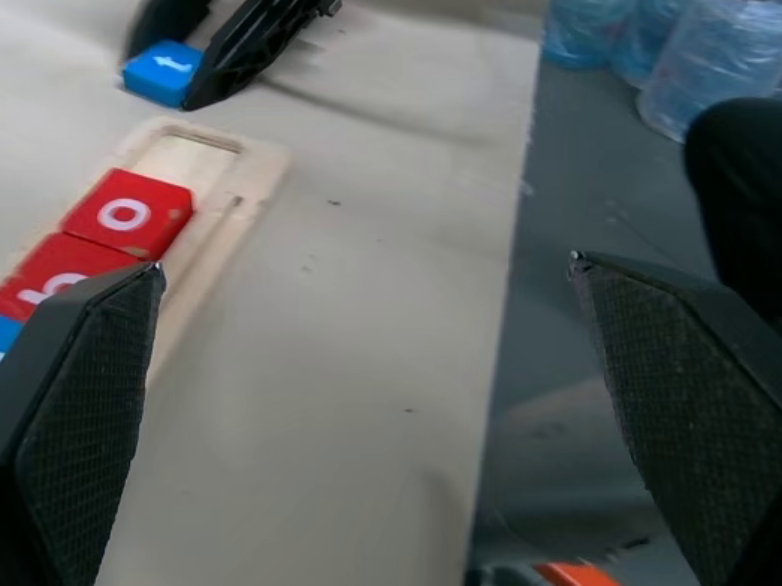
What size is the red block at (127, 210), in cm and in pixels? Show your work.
True size ~ 3.2 cm
Opposite edges: (87, 196), (180, 229)
Apparent size = sqrt((180 - 87)**2 + (229 - 196)**2) = 99 px
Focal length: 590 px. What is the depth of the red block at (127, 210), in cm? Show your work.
Depth = focal length * true size / apparent size = 590 * 3.2 / 99 = 19.1 cm
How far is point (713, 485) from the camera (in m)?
0.067
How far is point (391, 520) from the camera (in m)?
0.131
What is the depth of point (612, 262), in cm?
9.3
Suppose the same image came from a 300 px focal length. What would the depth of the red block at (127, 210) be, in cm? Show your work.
Depth = focal length * true size / apparent size = 300 * 3.2 / 99 = 9.7 cm
